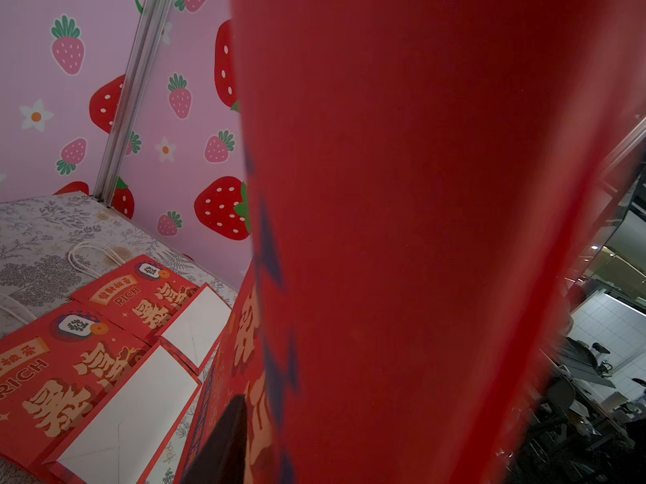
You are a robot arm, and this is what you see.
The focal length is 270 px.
pixel <229, 291> depth (from camera): 707 millimetres
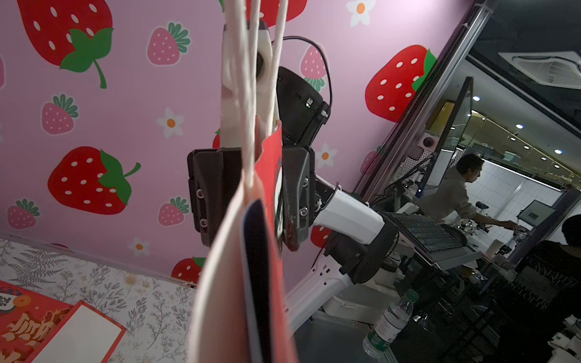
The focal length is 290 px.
pixel <346, 183> depth (from camera): 757 millimetres
